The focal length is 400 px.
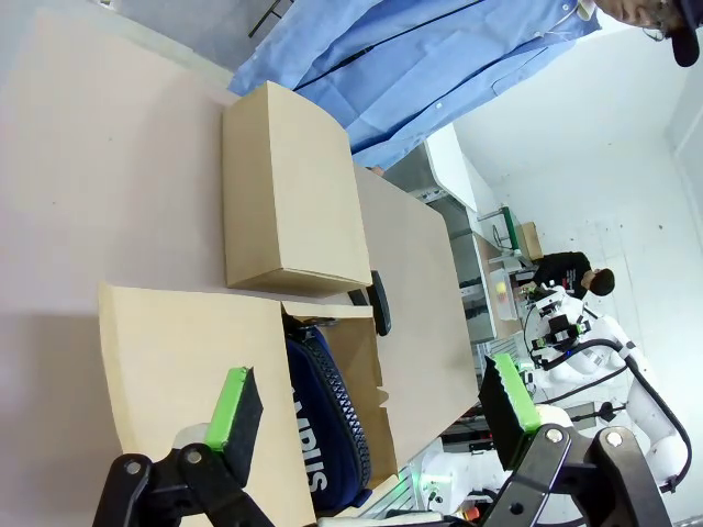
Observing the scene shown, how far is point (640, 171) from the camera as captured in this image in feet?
8.89

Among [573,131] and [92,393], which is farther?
[573,131]

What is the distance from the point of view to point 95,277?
0.997 feet

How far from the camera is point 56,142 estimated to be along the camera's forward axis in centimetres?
28.7

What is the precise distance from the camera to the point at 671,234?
251.1cm

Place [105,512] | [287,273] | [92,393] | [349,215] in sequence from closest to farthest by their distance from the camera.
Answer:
[105,512], [92,393], [287,273], [349,215]

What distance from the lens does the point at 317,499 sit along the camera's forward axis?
14.57 inches

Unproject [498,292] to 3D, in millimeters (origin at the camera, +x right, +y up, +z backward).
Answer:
(826, -131, -2137)

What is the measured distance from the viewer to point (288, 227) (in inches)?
16.26

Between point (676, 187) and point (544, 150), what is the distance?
125.9 cm

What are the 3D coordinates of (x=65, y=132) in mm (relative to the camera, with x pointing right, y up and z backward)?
(-274, 131, -296)

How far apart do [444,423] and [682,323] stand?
9.310ft

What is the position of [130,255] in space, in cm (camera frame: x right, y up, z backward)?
(-21.1, 1.3, -34.1)

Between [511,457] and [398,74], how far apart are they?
698 mm

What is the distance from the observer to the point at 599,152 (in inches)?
115.58

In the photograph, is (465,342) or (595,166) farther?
(595,166)

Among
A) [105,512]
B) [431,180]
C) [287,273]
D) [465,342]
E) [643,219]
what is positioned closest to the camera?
[105,512]

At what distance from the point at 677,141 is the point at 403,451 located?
11.617ft

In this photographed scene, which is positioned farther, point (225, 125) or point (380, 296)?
point (380, 296)

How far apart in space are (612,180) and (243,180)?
3441 mm

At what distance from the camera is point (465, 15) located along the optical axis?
1.873 feet

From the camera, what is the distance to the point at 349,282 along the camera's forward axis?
0.49 m

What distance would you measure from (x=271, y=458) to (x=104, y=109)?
1.246 ft
